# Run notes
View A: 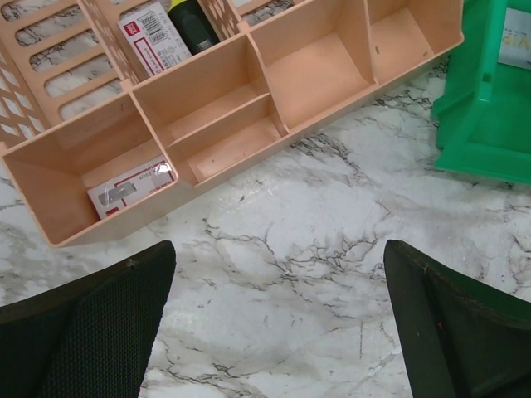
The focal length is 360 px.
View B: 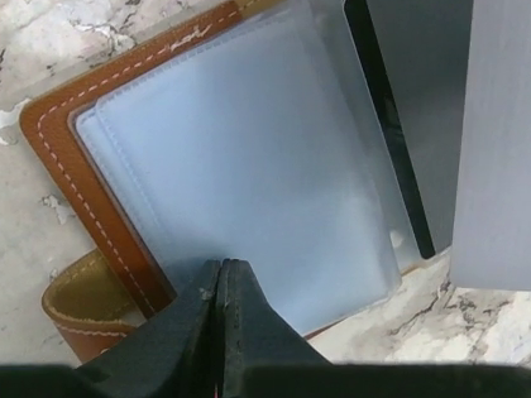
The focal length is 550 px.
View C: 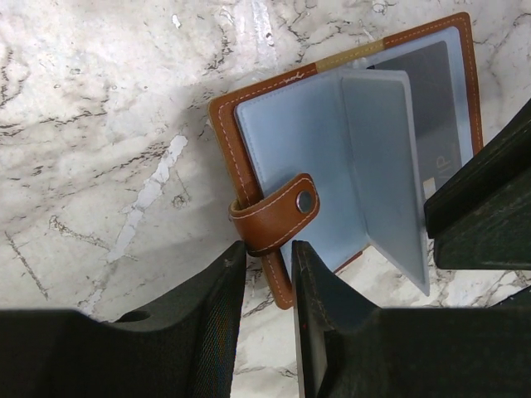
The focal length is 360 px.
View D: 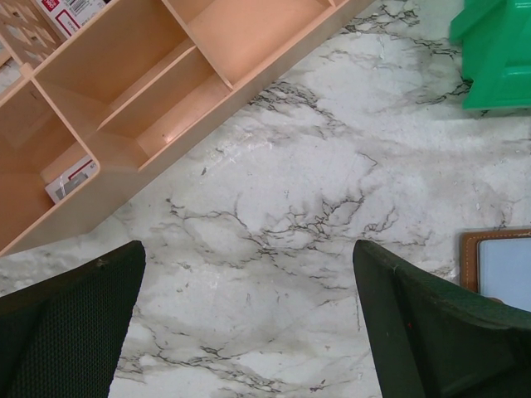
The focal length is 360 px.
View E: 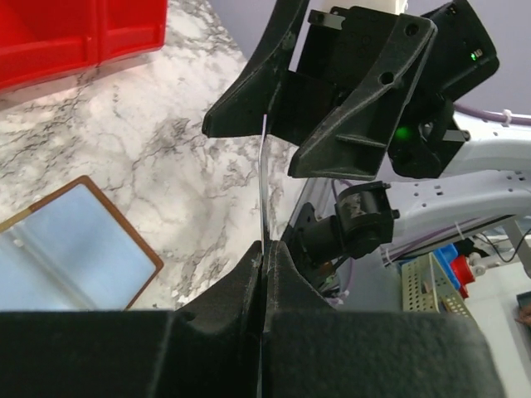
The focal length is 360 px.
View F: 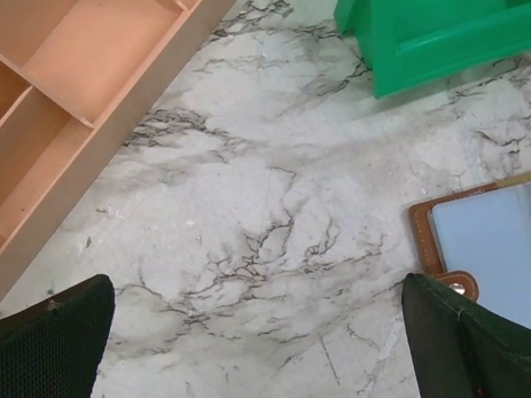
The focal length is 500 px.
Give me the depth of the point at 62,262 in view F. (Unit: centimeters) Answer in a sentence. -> The point at 62,262 in view F is at a depth of 29.1 cm.
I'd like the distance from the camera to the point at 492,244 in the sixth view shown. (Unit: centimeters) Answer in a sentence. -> By my estimate, the point at 492,244 in the sixth view shown is 28.9 cm from the camera.
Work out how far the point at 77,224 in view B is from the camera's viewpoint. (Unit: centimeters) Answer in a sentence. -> The depth of the point at 77,224 in view B is 13.8 cm.
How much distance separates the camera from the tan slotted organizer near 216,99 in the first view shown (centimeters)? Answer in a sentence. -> From the lens, the tan slotted organizer near 216,99 in the first view shown is about 30.0 cm away.
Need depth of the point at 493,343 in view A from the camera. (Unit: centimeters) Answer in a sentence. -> From the lens, the point at 493,343 in view A is about 6.6 cm away.
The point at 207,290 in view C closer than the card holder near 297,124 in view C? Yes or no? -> Yes.
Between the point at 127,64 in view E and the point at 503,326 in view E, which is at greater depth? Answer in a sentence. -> In terms of distance to the camera, between the point at 127,64 in view E and the point at 503,326 in view E the larger belongs to the point at 503,326 in view E.
